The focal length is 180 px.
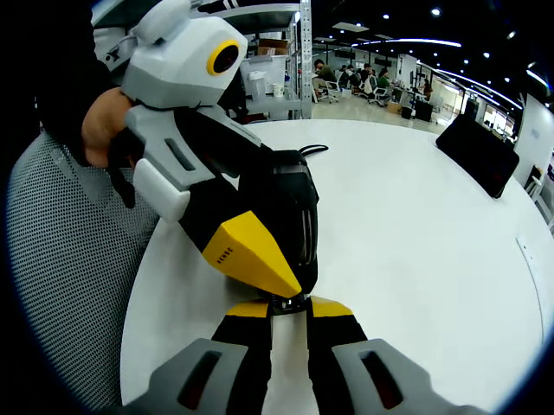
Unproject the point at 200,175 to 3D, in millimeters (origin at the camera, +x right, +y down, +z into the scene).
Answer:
(-40, -18, 80)

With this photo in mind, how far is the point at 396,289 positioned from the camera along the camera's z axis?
12.2 centimetres

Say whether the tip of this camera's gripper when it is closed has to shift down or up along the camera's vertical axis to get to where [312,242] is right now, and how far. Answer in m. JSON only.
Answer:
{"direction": "up", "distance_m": 0.045}

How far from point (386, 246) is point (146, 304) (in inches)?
9.09

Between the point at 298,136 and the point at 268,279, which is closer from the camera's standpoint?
the point at 268,279

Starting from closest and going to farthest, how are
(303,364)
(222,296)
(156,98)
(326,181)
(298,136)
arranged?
(156,98)
(303,364)
(222,296)
(326,181)
(298,136)

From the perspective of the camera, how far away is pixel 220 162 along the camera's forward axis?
0.130 meters

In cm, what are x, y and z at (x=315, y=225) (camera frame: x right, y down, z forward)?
(1.7, 0.7, 9.9)

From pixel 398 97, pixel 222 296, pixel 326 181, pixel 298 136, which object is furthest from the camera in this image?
pixel 398 97

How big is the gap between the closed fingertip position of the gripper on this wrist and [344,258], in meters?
0.058

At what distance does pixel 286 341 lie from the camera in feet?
0.340

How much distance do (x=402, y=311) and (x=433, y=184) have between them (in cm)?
22.3

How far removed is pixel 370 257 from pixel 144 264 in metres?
0.225

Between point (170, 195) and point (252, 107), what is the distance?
90.5 centimetres

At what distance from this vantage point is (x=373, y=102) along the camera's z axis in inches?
146.77

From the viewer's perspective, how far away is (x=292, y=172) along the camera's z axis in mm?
95

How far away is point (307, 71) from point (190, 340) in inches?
39.02

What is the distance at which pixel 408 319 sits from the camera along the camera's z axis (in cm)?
10.1

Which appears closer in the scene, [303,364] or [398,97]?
[303,364]

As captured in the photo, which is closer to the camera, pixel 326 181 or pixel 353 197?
pixel 353 197

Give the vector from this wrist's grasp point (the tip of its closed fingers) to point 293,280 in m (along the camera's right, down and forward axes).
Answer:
(0.001, -0.027, -0.037)

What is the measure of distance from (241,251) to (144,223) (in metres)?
0.192

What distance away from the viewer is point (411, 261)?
0.451 ft

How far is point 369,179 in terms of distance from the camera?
0.229 metres

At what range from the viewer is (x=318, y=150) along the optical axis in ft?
0.942

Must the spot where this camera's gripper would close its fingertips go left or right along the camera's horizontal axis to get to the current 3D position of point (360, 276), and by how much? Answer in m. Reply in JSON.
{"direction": "right", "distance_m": 0.059}

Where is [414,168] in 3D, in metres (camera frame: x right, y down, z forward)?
(0.226, -0.077, 0.253)
